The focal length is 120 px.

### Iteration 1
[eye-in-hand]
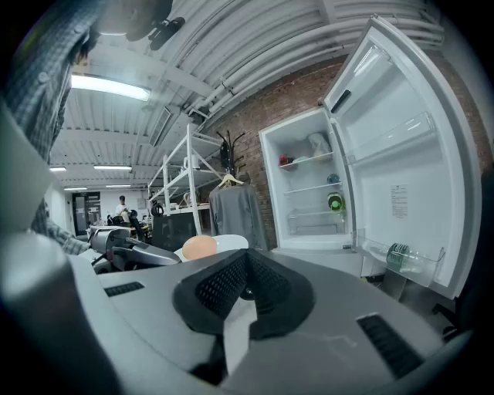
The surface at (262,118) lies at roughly 1343 millimeters from the camera.
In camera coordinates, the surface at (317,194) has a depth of 942 millimeters.
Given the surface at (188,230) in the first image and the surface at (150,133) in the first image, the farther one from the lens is the surface at (150,133) in the first image.

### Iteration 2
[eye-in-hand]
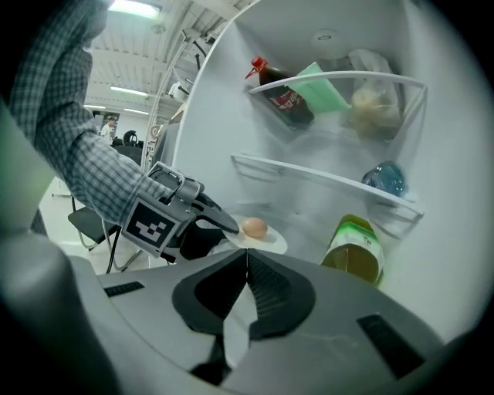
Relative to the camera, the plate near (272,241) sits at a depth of 240 millimeters.

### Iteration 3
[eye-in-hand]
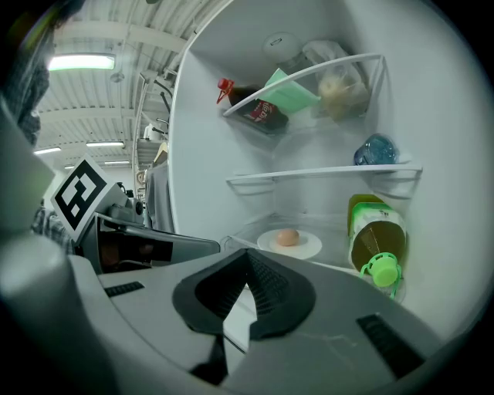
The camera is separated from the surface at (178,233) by 235 millimeters.
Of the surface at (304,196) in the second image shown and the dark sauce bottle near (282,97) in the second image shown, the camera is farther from the surface at (304,196) in the second image shown.
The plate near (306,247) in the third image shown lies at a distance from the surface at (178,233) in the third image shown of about 299 millimeters.
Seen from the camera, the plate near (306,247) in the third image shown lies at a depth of 248 millimeters.
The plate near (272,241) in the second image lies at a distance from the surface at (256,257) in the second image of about 166 millimeters.
